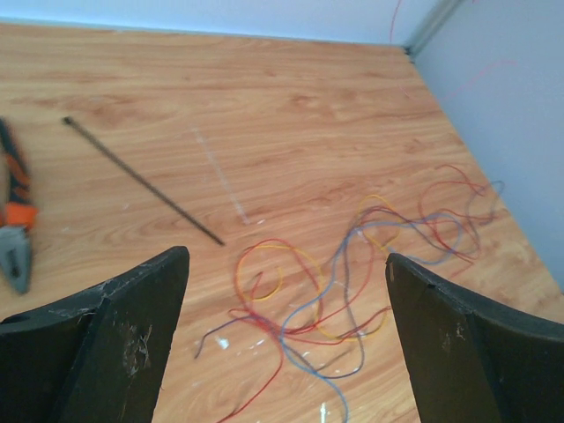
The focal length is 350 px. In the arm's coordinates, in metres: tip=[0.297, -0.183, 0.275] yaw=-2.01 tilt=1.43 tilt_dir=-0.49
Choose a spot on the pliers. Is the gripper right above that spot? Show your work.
Pliers: pixel (16, 222)
Spot straight below the gripper: (201, 352)
Offset right in the picture ≈ -0.199 m
Offset up in the picture ≈ 0.099 m
Picture right, in the arm's axes = (cos(yaw), sin(yaw)) = (cos(-2.01), sin(-2.01)) = (-0.425, -0.905)
Picture up, in the arm's axes = (-sin(yaw), cos(yaw)) = (0.905, -0.425)
Move = offset right · picture right + offset up · picture up = -0.199 · (-0.425, -0.905) + 0.099 · (0.905, -0.425) = (0.174, 0.138) m
Goal = tip + move = (0.297, -0.183) + (0.174, 0.138) = (0.471, -0.045) m
Distance to move = √(0.174² + 0.138²) = 0.222 m
Lined up (within 0.02 m)? 0.222 ≥ 0.02, so no
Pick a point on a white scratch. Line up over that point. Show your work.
White scratch: pixel (200, 138)
Spot straight below the gripper: (201, 352)
Offset right in the picture ≈ -0.044 m
Offset up in the picture ≈ 0.278 m
Picture right, in the arm's axes = (cos(yaw), sin(yaw)) = (cos(-2.01), sin(-2.01)) = (-0.425, -0.905)
Picture up, in the arm's axes = (-sin(yaw), cos(yaw)) = (0.905, -0.425)
Move = offset right · picture right + offset up · picture up = -0.044 · (-0.425, -0.905) + 0.278 · (0.905, -0.425) = (0.270, -0.078) m
Goal = tip + move = (0.297, -0.183) + (0.270, -0.078) = (0.567, -0.261) m
Distance to move = √(0.270² + (-0.078)²) = 0.281 m
Already lined up (within 0.02 m)? 0.281 ≥ 0.02, so no
